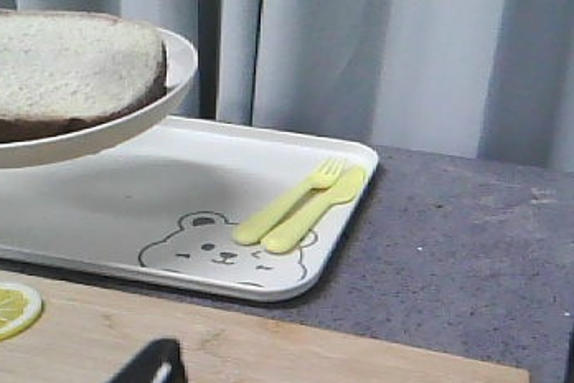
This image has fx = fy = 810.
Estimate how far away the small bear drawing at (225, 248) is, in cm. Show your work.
Actual size ≈ 10.0 cm
Edges: (165, 237), (302, 262)
Apparent size = √((302 − 165)² + (262 − 237)²) = 139 px
Distance from the camera = focal length × actual size ÷ apparent size = 810 × 10.0 ÷ 139 = 58.3 cm
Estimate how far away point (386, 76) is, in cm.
79.5
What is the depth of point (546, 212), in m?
0.667
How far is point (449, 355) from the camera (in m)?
0.446
